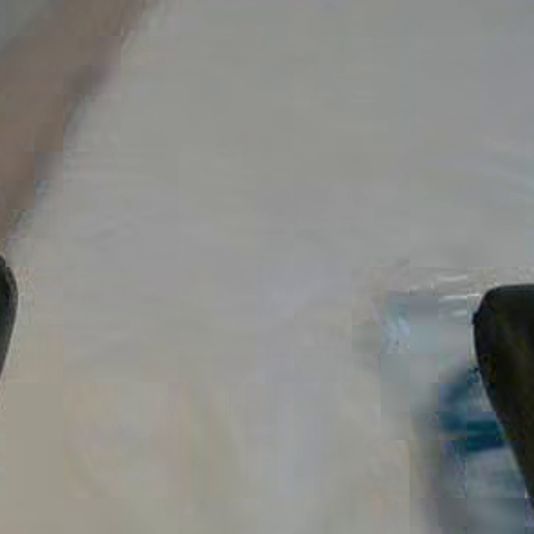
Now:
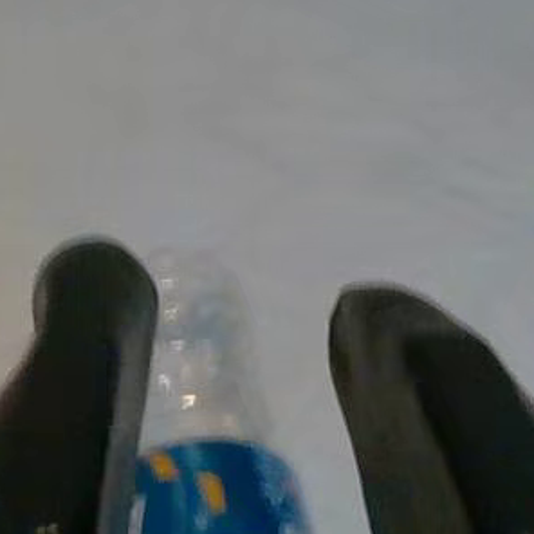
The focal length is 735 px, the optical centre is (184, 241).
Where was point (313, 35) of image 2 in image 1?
[499, 108]
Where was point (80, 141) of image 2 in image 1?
[298, 181]
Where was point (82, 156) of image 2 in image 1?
[300, 193]
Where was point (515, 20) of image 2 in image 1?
out of view
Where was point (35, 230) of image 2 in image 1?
[268, 249]
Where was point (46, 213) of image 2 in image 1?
[276, 237]
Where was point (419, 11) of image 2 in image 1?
out of view
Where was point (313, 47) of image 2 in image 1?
[500, 119]
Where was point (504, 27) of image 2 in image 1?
out of view
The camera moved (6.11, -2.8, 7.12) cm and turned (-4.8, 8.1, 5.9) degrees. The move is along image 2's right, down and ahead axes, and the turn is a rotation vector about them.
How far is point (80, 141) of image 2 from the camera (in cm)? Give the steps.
In image 1: (298, 181)
Lens distortion: small
Corrected for the turn = (298, 181) rotated by (4.8, -8.1, -5.9) degrees = (184, 113)
Disparity in x = 184 - 80 = 104 px
Pixels from centre = 184 - 184 = 0 px
Depth = (focal length * move right - pixels from centre * move ahead) / disparity = (735 * 6.11 - 0 * 7.12) / 104 = (4490.85 - 0) / 104 = 4490.85 / 104 = 43.2 cm
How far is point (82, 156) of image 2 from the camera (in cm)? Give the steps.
In image 1: (300, 193)
Lens distortion: small
Corrected for the turn = (300, 193) rotated by (4.8, -8.1, -5.9) degrees = (187, 125)
Disparity in x = 187 - 82 = 105 px
Pixels from centre = 187 - 184 = 3 px
Depth = (focal length * move right - pixels from centre * move ahead) / disparity = (735 * 6.11 - 3 * 7.12) / 105 = (4490.85 - 21.36) / 105 = 4469.49 / 105 = 42.6 cm
